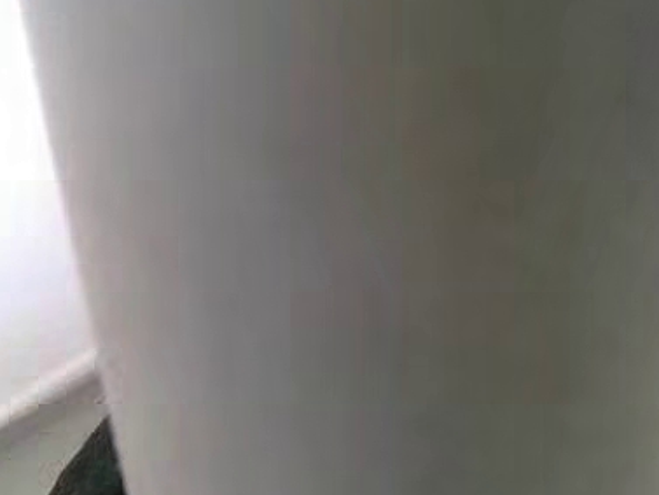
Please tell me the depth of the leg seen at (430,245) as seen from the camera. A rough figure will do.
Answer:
4 cm.
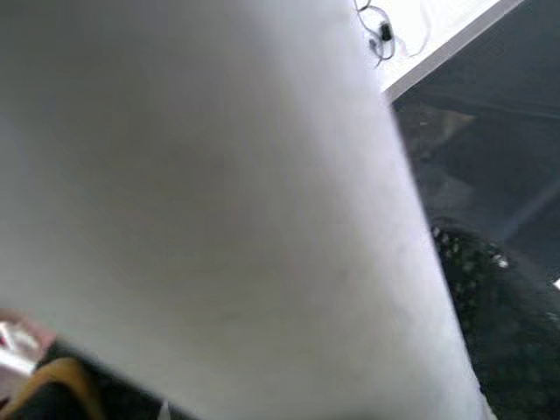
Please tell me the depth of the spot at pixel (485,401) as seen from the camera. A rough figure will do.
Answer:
7 cm.
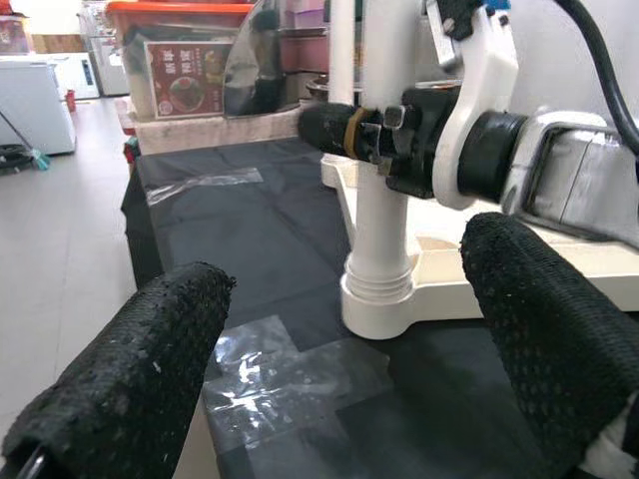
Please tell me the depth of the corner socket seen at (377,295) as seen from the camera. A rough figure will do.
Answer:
29 cm.
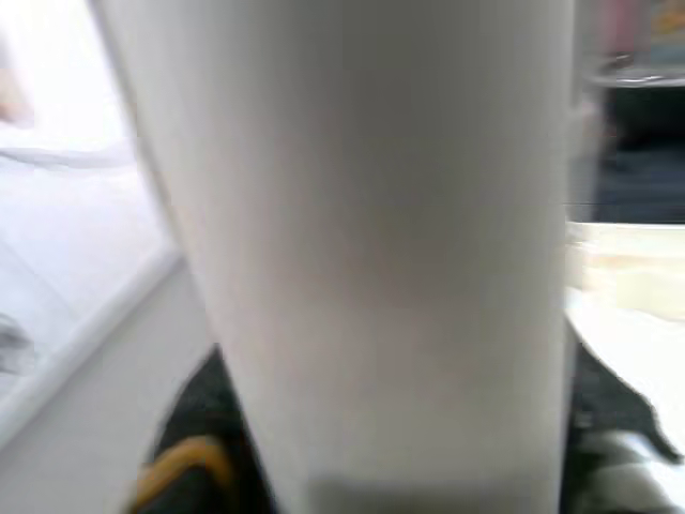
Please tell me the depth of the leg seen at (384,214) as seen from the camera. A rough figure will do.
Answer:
5 cm.
